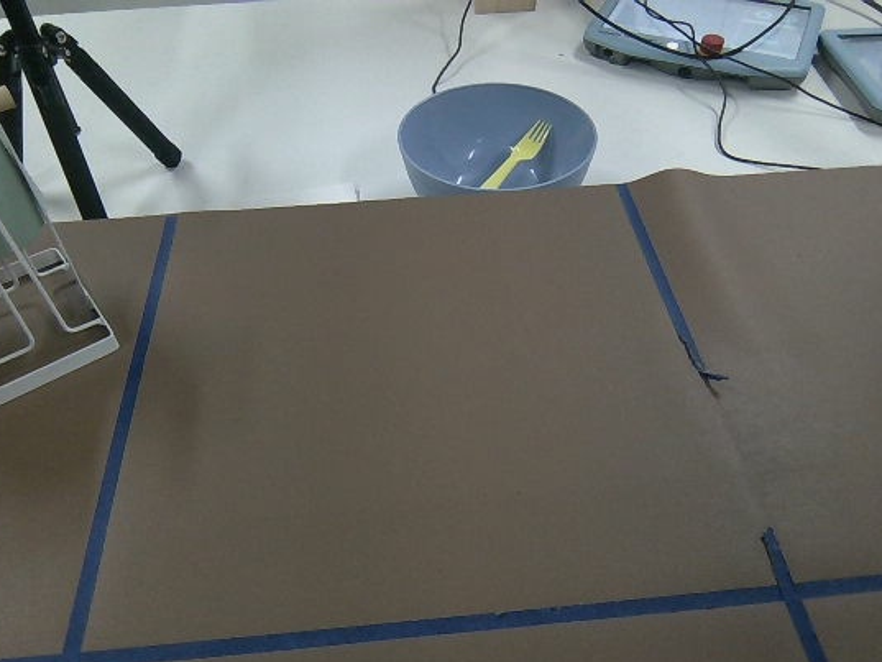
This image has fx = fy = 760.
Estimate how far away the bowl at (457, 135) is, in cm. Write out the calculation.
True size ≈ 19.5 cm
Edge pixels: (400, 143), (595, 130)
Size in the image = √((595 − 400)² + (143 − 130)²) = 195 px
Distance from the camera = focal length × true size / size in the image = 760 × 19.5 / 195 = 76.0 cm
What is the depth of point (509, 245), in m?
0.633
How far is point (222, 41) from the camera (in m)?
1.092
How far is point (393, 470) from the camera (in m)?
0.490
